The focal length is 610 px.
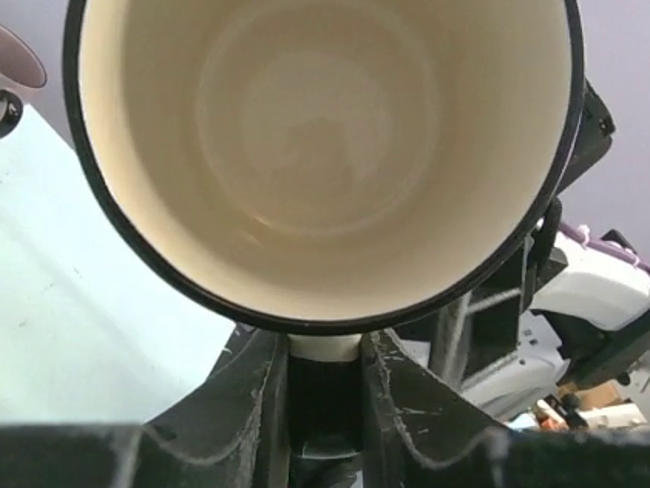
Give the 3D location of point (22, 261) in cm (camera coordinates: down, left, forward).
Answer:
(1.6, 26.8, 53.4)

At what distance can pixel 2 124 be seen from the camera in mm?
550

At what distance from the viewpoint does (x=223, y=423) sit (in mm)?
78

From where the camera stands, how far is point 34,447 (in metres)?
0.034

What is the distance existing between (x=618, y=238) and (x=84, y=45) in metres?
0.529

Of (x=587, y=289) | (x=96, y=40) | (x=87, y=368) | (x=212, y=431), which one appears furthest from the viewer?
(x=87, y=368)

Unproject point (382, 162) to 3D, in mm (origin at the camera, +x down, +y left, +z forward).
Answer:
(-20, -14, 152)

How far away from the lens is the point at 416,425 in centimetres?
7.6

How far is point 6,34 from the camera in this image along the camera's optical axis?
592 mm

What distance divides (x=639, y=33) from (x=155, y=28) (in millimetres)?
727

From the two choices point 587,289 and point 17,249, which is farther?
point 17,249

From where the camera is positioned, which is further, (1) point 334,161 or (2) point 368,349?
(1) point 334,161

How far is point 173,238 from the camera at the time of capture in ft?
0.401

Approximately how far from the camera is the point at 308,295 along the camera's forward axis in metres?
0.128

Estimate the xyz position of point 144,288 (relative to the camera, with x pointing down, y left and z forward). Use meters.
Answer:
(0.048, 0.197, 0.661)

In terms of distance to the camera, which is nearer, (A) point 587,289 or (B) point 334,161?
(B) point 334,161

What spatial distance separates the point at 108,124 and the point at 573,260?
14.66 inches

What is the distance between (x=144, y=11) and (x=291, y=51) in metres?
0.038

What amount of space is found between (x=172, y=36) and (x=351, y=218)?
0.194 ft

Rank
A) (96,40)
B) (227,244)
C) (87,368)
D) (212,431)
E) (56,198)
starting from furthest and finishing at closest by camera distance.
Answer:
(56,198) > (87,368) > (227,244) > (96,40) > (212,431)

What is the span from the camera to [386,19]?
143mm

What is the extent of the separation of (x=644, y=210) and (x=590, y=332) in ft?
1.040

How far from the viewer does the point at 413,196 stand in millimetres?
149
